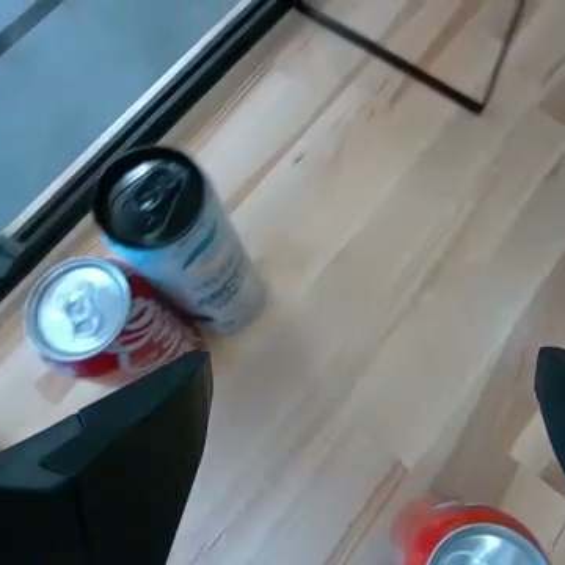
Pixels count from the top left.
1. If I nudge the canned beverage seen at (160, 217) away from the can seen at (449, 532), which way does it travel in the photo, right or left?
left
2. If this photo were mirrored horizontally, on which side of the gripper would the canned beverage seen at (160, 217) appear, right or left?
right
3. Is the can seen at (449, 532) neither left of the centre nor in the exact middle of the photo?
yes
